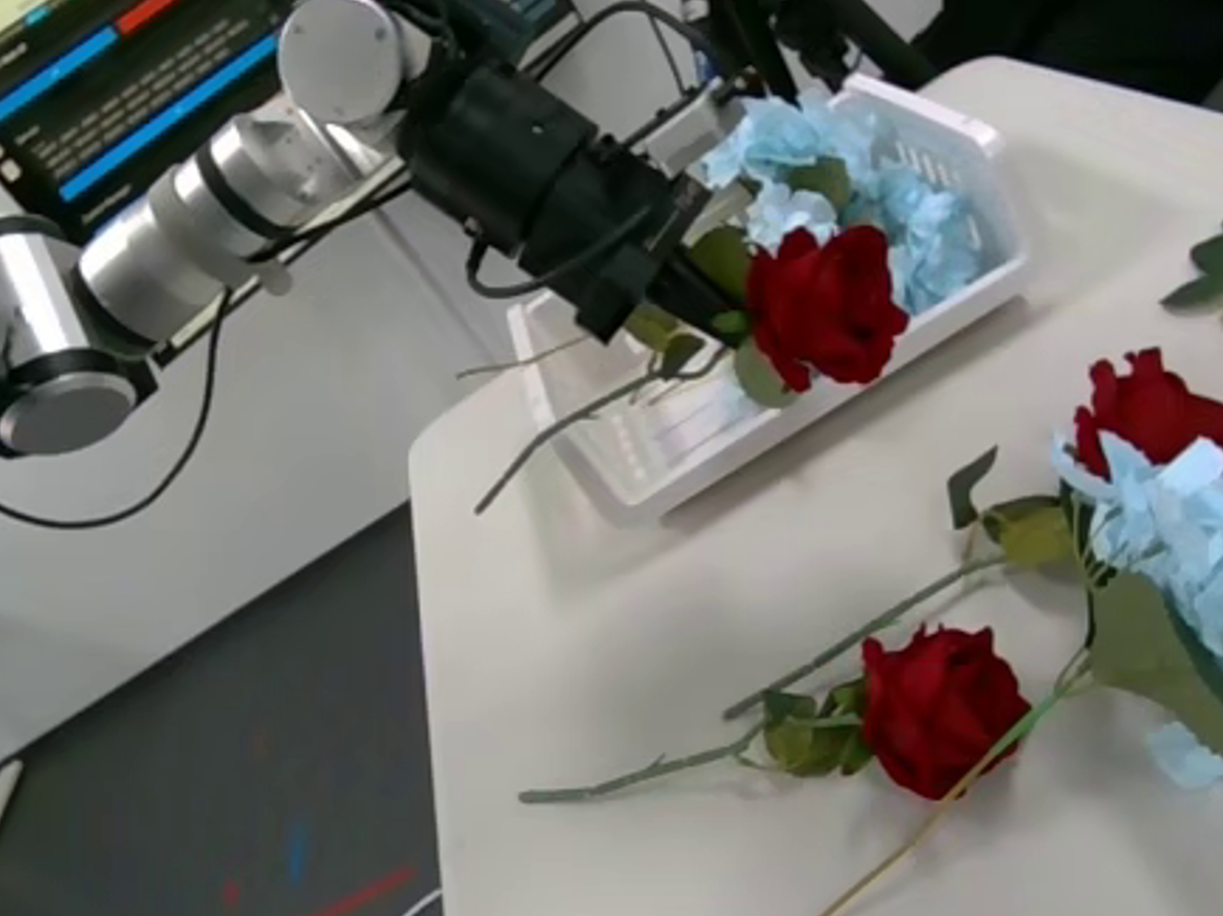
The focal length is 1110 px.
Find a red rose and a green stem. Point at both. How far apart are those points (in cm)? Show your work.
Red rose: pixel (934, 714), depth ~ 49.7 cm
Green stem: pixel (956, 576), depth ~ 61.7 cm
Offset in the image plane ~ 7.6 cm
Depth offset = 61.7 - 49.7 = 12.0 cm
Distance = sqrt(offset in the image plane**2 + depth offset**2) = sqrt(7.6**2 + 12.0**2) = 14.2 cm
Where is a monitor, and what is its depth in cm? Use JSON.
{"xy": [88, 69], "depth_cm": 182.1}
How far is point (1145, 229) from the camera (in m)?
0.75
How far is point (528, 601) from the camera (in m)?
0.85
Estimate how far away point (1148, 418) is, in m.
0.54
